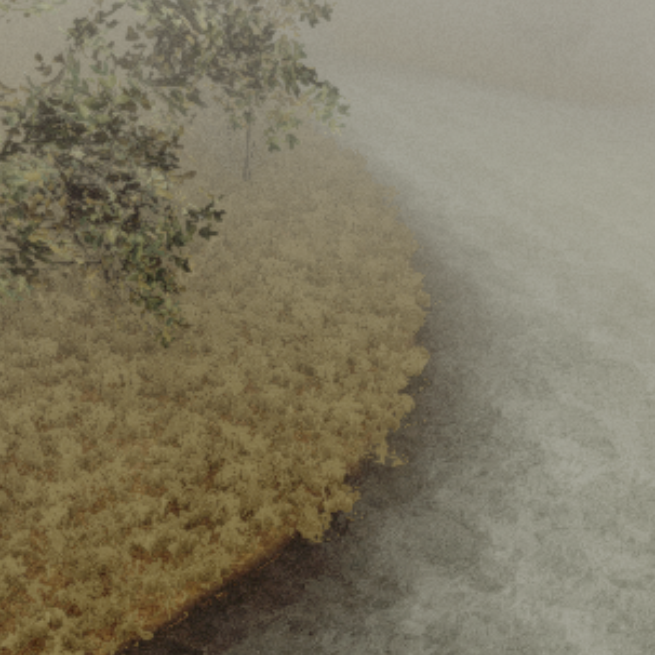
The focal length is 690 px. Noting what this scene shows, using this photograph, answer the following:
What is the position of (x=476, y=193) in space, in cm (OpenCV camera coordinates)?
(597, -516, 2726)

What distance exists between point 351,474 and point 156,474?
3.27m

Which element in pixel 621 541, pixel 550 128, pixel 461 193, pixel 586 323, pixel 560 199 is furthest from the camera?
pixel 550 128

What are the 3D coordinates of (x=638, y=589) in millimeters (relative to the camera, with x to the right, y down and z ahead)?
(5473, 4602, 10979)

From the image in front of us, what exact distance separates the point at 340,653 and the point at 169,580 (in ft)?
8.59

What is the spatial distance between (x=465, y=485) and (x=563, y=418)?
12.3ft

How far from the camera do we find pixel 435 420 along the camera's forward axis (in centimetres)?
1431

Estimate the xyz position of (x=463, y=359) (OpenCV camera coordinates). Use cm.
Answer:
(335, 80, 1651)

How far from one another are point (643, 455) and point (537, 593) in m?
5.34

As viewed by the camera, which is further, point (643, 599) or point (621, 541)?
point (621, 541)

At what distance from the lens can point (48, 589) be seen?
383 inches

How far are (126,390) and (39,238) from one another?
11.9 ft

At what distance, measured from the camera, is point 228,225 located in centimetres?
1952

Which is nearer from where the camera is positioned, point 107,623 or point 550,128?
point 107,623

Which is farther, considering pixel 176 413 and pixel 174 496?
pixel 176 413

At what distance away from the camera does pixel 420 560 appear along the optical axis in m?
11.0

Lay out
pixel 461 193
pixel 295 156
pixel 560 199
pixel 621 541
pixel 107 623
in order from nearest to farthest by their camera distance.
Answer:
pixel 107 623, pixel 621 541, pixel 295 156, pixel 461 193, pixel 560 199

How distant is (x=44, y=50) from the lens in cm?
3102

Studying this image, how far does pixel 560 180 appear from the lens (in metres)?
31.1

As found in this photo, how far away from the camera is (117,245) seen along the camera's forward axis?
11125mm

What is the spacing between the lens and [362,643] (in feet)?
31.6
